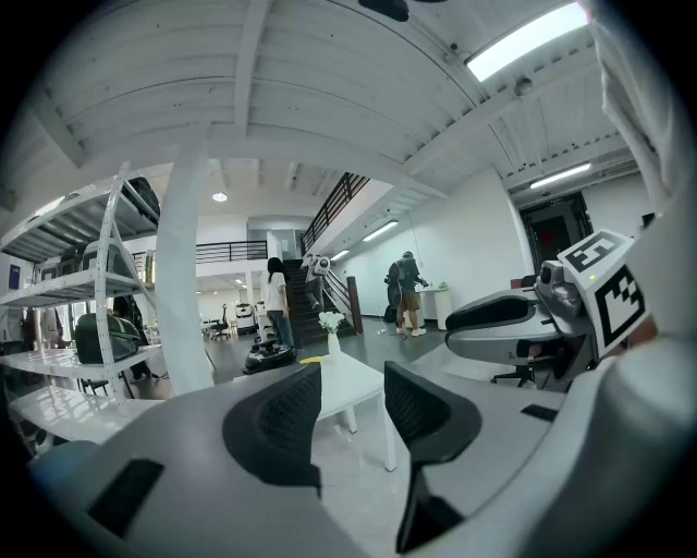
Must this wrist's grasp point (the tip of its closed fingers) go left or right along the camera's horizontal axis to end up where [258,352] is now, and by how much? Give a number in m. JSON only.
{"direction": "left", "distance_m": 0.452}

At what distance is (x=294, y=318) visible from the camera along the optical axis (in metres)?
3.008

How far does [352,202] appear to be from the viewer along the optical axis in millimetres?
3222

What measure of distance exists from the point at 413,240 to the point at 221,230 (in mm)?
6910

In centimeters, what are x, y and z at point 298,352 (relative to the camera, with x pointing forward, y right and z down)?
(280.4, -95.9, 129.8)

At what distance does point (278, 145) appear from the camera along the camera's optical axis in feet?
4.032

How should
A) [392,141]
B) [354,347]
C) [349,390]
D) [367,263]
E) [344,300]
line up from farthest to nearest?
[367,263]
[344,300]
[354,347]
[392,141]
[349,390]

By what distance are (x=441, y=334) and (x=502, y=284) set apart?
1288mm

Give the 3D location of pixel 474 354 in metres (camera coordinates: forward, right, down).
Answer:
(0.129, 0.118, 0.070)

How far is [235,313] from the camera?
16.503 feet

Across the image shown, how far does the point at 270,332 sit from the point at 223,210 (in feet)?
18.688

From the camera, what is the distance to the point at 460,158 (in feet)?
6.197

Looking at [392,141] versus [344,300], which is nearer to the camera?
[392,141]

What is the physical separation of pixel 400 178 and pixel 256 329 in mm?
5967

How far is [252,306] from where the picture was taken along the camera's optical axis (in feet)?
17.508

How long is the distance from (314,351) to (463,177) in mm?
4148

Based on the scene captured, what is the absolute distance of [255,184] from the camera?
19.253 ft

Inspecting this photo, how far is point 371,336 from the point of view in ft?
10.712

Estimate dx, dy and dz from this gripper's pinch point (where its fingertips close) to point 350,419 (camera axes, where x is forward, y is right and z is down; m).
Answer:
(1.069, -0.019, 1.133)

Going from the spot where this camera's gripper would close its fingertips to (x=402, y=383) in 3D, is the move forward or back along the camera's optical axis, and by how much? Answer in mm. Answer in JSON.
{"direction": "back", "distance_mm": 33}

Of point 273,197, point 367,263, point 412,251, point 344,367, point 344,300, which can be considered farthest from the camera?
point 273,197

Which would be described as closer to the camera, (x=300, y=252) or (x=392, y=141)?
(x=392, y=141)

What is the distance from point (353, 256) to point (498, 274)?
14.358 feet

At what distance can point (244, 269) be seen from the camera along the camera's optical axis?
582.9 cm

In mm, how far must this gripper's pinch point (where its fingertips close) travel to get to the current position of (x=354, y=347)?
2924

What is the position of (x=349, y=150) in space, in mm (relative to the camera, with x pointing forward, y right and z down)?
(1602, -27, -1508)

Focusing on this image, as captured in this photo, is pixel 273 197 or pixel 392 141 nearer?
pixel 392 141
